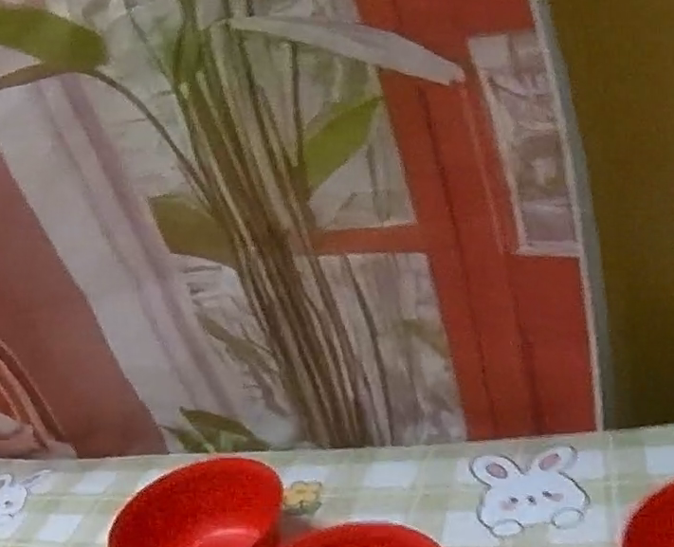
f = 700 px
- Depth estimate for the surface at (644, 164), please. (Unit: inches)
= 19.6
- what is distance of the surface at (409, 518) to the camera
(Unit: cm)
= 44.8
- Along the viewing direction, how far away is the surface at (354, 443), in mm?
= 602
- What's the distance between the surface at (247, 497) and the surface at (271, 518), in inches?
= 1.1
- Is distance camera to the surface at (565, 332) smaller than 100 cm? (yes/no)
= yes
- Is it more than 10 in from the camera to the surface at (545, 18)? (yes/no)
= yes
